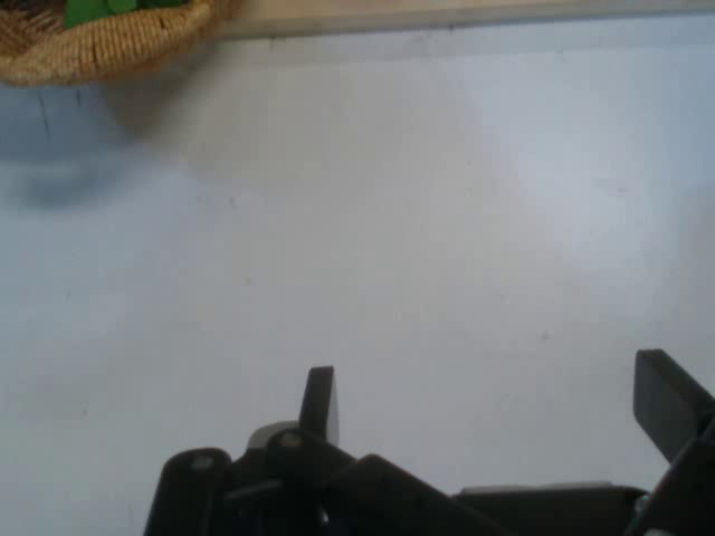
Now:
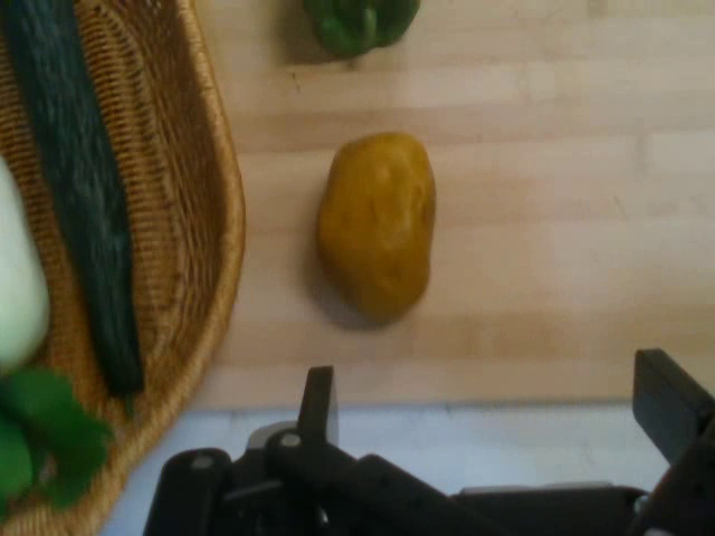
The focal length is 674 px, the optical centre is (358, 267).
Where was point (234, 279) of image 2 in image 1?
out of view
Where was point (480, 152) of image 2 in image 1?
out of view
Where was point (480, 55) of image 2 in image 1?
out of view
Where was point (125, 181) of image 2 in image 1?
out of view
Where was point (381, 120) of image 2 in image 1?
out of view
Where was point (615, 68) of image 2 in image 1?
out of view
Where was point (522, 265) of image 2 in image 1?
out of view
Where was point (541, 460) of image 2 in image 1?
[519, 58]
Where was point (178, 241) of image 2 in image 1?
out of view
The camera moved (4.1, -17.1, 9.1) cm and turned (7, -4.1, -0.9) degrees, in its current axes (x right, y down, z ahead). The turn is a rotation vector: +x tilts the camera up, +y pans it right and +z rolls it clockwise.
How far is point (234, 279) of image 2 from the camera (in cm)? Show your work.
In image 1: out of view, so can't triangulate
Depth ≈ 32.1 cm
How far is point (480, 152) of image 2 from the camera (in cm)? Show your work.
In image 1: out of view, so can't triangulate
Depth ≈ 37.7 cm
